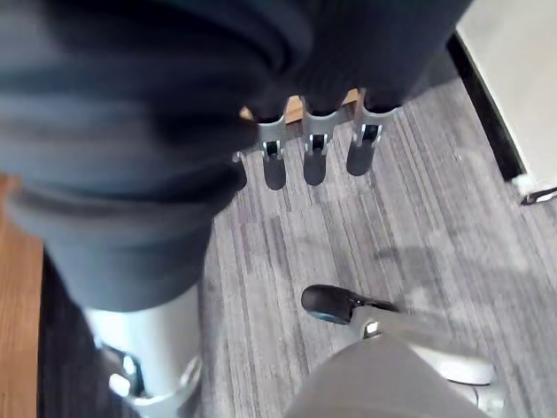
What's the camera's distance to pixel x=263, y=213?
about 101.8 cm
what depth is pixel x=43, y=181 at
about 7.0 cm
camera-to-pixel x=429, y=313 minus camera-to-pixel x=177, y=35?
about 66.1 cm
From the camera, how far is pixel x=123, y=259?
about 10.8 cm
